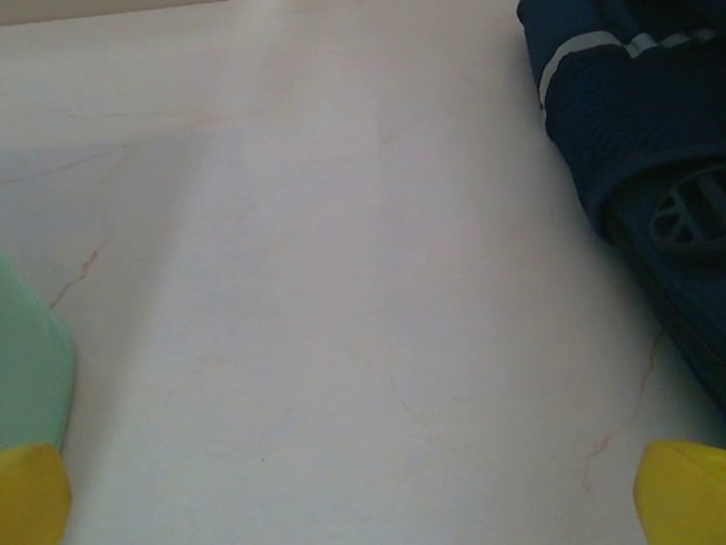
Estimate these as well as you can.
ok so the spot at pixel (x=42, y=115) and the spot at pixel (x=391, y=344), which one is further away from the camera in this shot The spot at pixel (x=42, y=115)
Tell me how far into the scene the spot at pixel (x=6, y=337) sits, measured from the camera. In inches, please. 5.8 inches
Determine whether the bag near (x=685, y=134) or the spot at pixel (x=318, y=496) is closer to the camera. The spot at pixel (x=318, y=496)
